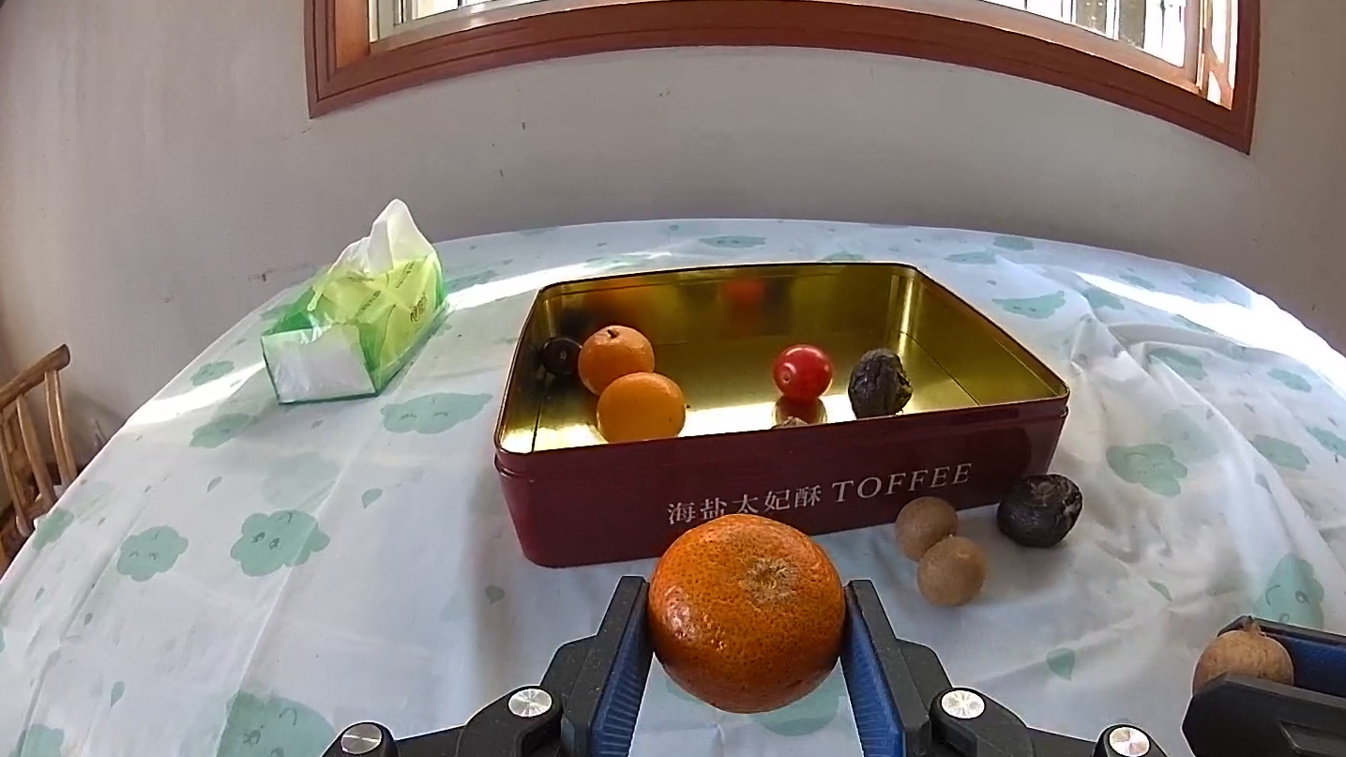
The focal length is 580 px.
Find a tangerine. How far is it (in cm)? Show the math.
Position in the image: (743, 597)
Edge pixels: (647, 613), (844, 613)
Span in pixels = 844 − 647 = 197 px
True span ≈ 3.8 cm
Distance from the camera = focal length × true span ÷ span in pixels = 580 × 3.8 ÷ 197 = 11.2 cm
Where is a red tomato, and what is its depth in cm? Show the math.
Position in the image: (800, 372)
Edge pixels: (773, 377), (831, 368)
Span in pixels = √((831 − 773)² + (377 − 368)²) = 59 px
True span ≈ 3.0 cm
Distance from the camera = focal length × true span ÷ span in pixels = 580 × 3.0 ÷ 59 = 29.5 cm
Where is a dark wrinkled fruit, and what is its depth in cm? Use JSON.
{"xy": [1040, 508], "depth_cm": 20.6}
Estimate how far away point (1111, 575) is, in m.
0.20
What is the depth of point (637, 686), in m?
0.10
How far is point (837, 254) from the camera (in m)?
0.53
